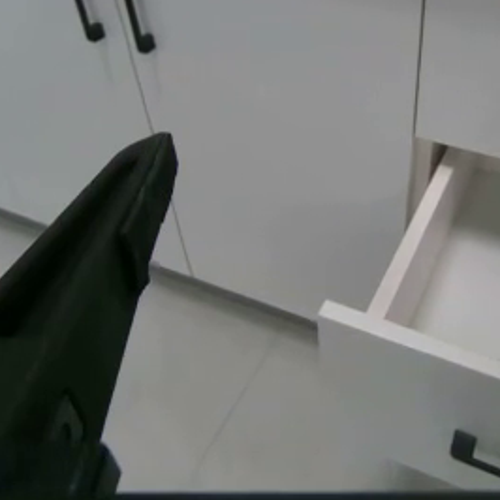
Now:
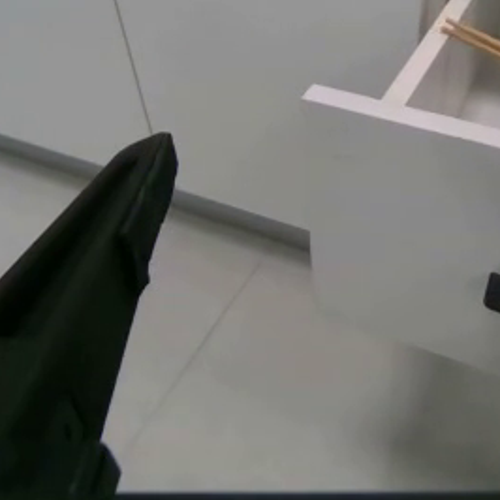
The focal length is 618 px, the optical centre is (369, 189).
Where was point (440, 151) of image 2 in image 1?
[418, 366]
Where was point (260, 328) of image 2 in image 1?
[274, 403]
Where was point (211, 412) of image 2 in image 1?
[235, 480]
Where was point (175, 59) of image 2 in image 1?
[205, 189]
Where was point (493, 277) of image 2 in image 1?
[457, 432]
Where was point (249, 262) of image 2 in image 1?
[263, 341]
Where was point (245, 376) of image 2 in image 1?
[262, 448]
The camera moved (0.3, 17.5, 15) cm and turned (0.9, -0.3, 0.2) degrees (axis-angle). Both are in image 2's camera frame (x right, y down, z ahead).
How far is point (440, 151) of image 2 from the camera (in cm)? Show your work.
Match in image 1: (418, 366)
Lens distortion: small
Without the rotation = (418, 366) rotated by (-0.9, 0.3, -0.2) degrees = (422, 376)
Disparity in y = 376 − 151 = 225 px
Pixels from centre = 376 − 189 = 187 px
Depth = (focal length × move down − pixels from centre × move ahead) ÷ disparity = (618 × 17.5 − 187 × 15) ÷ 225 = (10815 − 2805) ÷ 225 = 8010 ÷ 225 = 35.6 cm
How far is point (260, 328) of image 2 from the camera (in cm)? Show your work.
Match in image 1: (274, 403)
Lens distortion: small
Without the rotation = (274, 403) rotated by (-0.9, 0.3, -0.2) degrees = (278, 414)
Disparity in y = 414 − 328 = 86 px
Pixels from centre = 414 − 189 = 225 px
Depth = (focal length × move down − pixels from centre × move ahead) ÷ disparity = (618 × 17.5 − 225 × 15) ÷ 86 = (10815 − 3375) ÷ 86 = 7440 ÷ 86 = 86.5 cm
